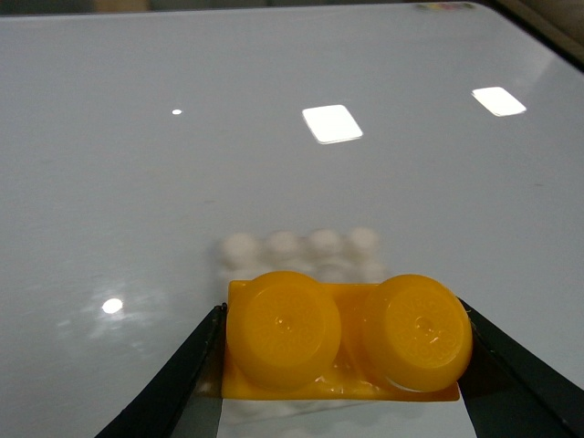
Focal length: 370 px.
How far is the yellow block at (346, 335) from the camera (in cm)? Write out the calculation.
Actual size ≈ 5.5 cm
Edges: (226, 335), (470, 337)
Size in pixels = √((470 - 226)² + (337 - 335)²) = 244 px
Depth = focal length · actual size / size in pixels = 370 · 5.5 / 244 = 8.3 cm
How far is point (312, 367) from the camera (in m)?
0.078
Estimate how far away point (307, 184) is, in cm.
34.1
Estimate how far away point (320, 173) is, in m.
0.352
